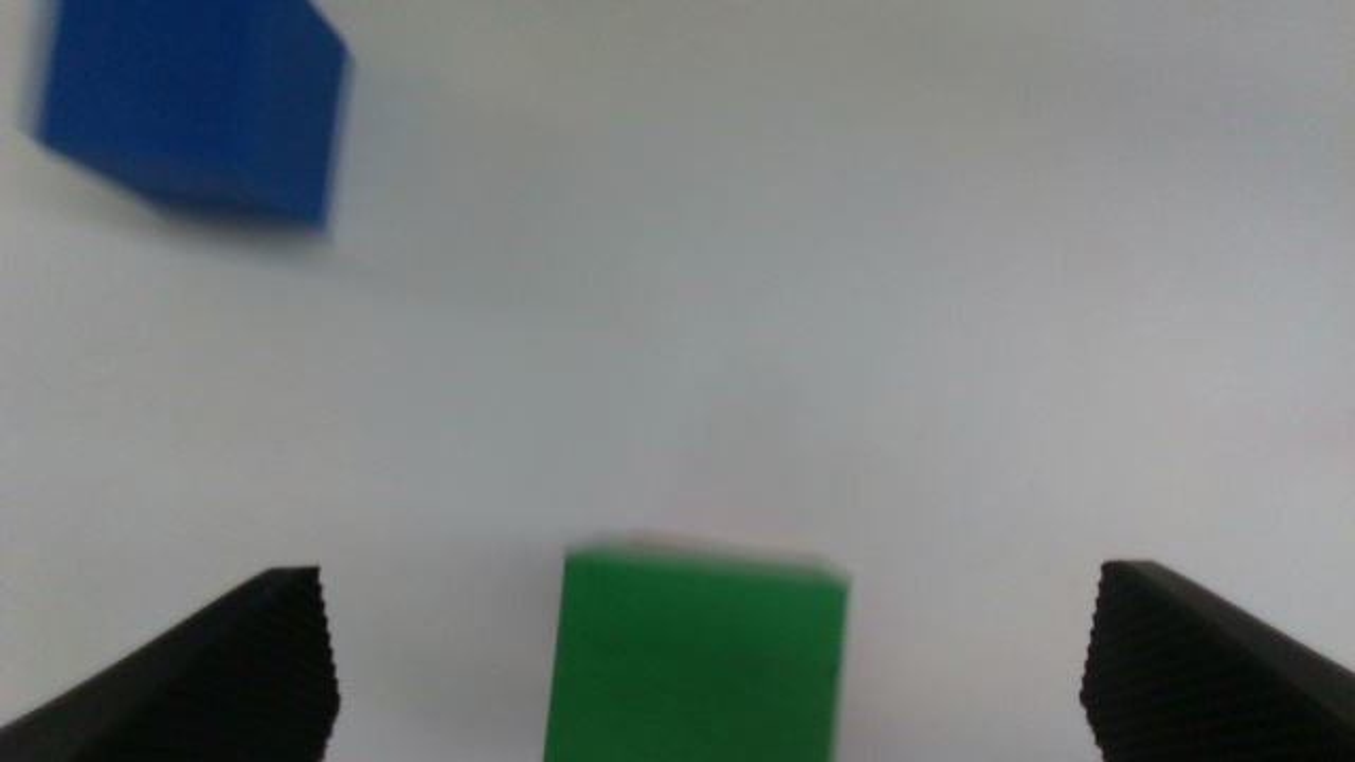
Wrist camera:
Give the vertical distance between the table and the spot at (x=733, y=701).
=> 3.3 inches.
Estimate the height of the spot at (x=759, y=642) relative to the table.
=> 3.2 inches.
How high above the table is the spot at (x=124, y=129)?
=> 2.1 inches.
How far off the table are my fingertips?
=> 5.0 inches.
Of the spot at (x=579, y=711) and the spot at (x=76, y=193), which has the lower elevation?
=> The spot at (x=76, y=193).
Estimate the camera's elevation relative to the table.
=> 9.8 inches.
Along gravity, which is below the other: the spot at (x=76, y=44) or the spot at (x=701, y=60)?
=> The spot at (x=701, y=60).
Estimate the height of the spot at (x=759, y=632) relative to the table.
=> 3.2 inches.
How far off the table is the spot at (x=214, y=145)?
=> 2.0 inches.
